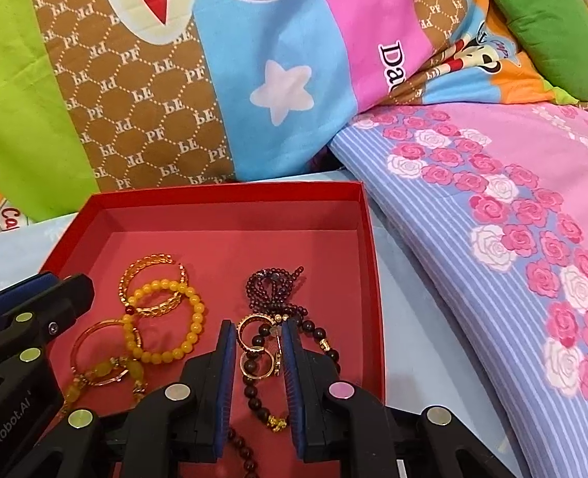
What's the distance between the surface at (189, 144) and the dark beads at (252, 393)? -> approx 8.5 in
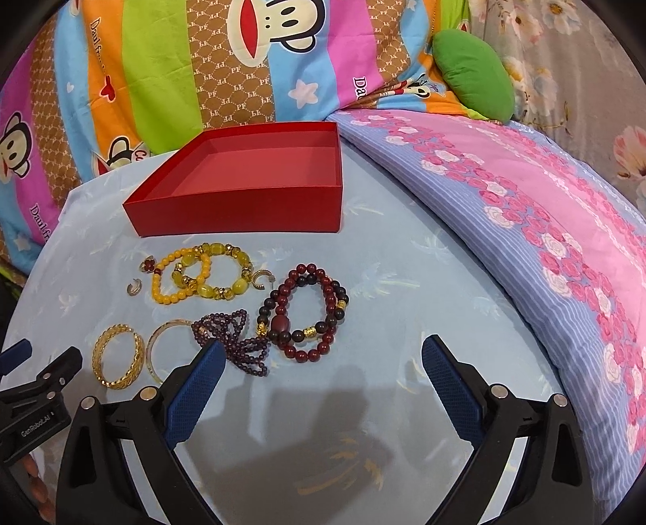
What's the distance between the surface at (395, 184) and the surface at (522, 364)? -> approx 10.3 in
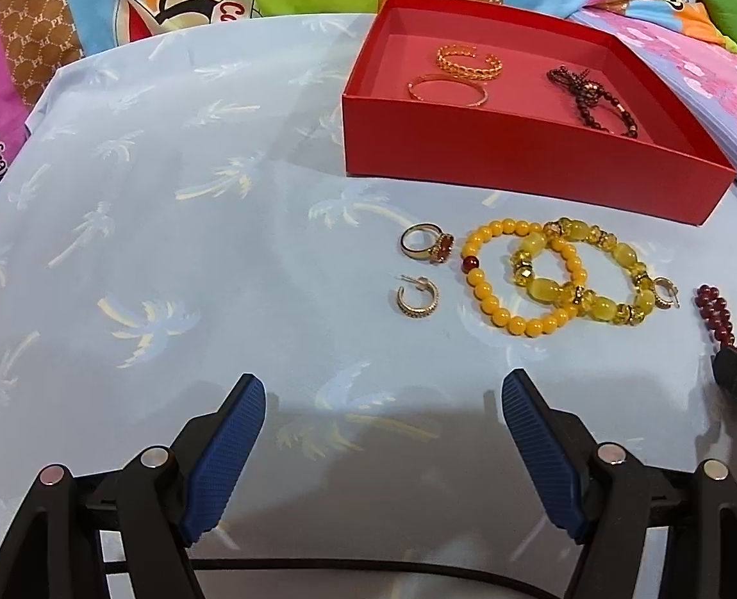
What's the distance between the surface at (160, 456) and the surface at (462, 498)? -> approx 3.9 in
